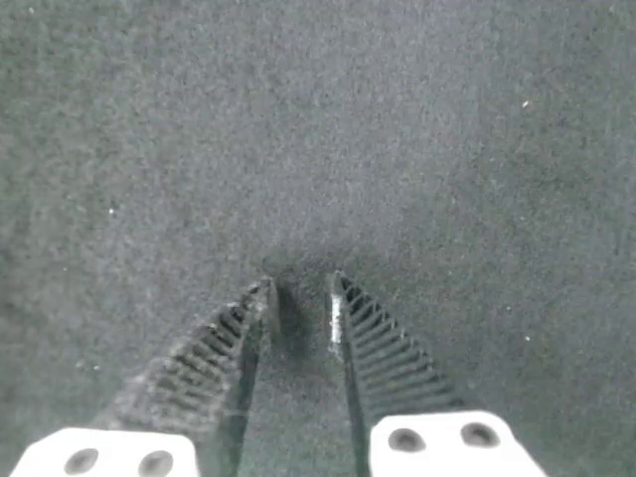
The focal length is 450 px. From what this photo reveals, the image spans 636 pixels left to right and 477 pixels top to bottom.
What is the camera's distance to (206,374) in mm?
90

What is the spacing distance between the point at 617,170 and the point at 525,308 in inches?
1.93

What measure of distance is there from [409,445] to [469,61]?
0.101m

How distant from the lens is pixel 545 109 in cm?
13.0

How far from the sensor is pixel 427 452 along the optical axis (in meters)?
0.073

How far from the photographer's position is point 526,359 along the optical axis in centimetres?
13.6

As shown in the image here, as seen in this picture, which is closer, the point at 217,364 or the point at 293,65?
the point at 217,364

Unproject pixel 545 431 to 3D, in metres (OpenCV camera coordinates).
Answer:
(0.071, 0.061, 0.139)

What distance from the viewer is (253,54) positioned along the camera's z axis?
121 mm

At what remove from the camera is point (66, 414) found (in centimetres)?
12.4

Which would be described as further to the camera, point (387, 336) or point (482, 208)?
point (482, 208)

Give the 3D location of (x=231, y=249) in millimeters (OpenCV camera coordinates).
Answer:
(-22, 5, 125)

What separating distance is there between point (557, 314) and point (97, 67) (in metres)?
0.147

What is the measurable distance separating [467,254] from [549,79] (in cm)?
5.5

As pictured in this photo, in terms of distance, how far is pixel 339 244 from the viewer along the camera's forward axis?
127mm

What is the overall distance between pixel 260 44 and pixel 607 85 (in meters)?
0.100

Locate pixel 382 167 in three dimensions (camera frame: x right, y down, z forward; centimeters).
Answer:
(2.0, -1.8, 12.7)

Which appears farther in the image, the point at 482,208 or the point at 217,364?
the point at 482,208

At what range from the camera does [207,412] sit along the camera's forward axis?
82 millimetres

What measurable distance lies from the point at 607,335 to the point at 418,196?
7.4 cm

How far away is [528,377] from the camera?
137 mm
